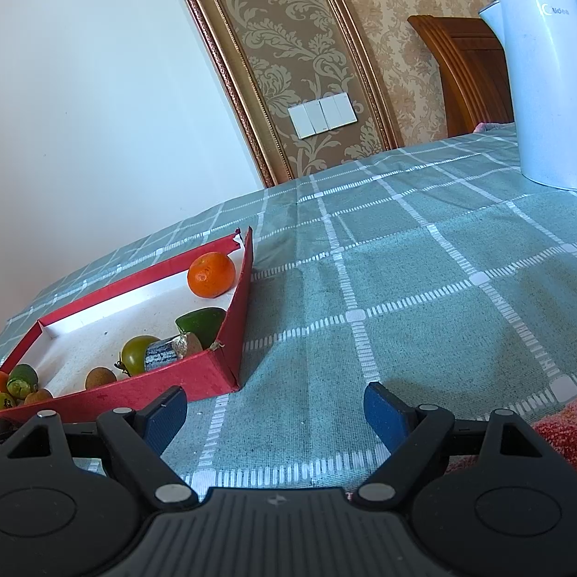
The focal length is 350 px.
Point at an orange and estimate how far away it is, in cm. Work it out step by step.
Pixel: (210, 274)
Endpoints: (189, 286), (233, 263)
Span in the image = √((233 − 189)² + (286 − 263)²) = 50 px
Physical span ≈ 4.6 cm
Distance from the camera = focal length × physical span ÷ span in the image = 350 × 4.6 ÷ 50 = 32.2 cm
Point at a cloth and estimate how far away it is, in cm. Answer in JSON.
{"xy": [447, 279], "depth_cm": 22.0}
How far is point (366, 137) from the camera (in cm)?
85.3
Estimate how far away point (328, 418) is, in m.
0.164
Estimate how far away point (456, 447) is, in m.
0.084
